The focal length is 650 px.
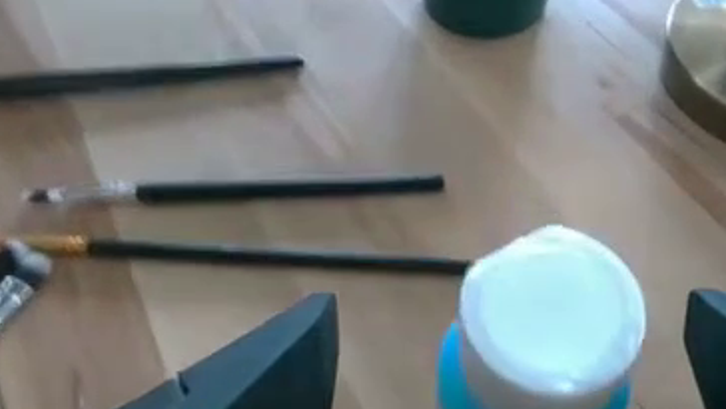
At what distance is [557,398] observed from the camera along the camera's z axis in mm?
83

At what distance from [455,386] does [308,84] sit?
18.1 centimetres

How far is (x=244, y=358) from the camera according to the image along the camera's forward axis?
0.081 meters

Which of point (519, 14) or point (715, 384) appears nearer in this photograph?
point (715, 384)

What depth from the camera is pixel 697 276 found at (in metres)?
0.196

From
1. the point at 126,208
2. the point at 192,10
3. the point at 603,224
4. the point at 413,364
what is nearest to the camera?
the point at 413,364

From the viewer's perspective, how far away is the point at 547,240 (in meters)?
0.095

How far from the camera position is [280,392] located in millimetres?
80

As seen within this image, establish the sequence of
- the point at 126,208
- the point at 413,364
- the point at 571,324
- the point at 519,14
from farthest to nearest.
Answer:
the point at 519,14 → the point at 126,208 → the point at 413,364 → the point at 571,324

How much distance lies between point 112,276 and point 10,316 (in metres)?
0.029

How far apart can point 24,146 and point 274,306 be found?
0.121 metres

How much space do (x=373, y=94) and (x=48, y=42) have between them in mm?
143

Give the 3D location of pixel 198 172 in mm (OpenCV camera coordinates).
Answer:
(-57, -11, 243)

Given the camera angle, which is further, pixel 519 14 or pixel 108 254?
pixel 519 14

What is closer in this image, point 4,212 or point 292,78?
point 4,212

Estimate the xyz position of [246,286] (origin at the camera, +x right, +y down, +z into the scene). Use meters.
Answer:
(-0.036, 0.026, 0.212)

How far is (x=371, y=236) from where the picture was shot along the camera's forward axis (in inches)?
8.61

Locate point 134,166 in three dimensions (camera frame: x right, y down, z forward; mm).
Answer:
(-80, -14, 247)

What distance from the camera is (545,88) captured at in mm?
253

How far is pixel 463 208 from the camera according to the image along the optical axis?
8.73 inches

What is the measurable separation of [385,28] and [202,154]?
0.316ft

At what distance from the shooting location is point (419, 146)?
24.1cm

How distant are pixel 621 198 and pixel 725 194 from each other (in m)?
0.038
